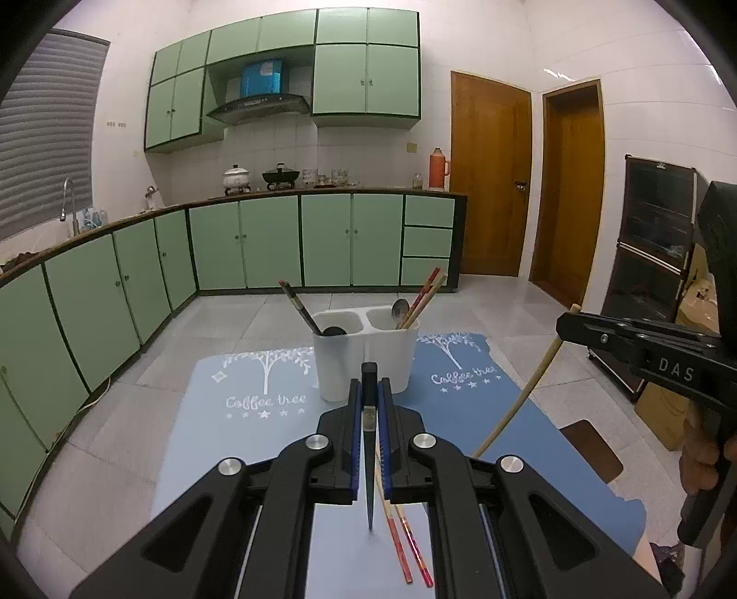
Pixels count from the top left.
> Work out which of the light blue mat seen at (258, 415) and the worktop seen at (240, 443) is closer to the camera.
the worktop
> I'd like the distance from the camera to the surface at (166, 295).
159.9 centimeters or so.
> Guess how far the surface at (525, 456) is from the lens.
Maybe 31.0 centimeters.
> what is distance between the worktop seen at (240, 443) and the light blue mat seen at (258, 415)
approx 5.8 centimeters
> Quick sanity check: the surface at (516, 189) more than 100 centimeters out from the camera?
yep
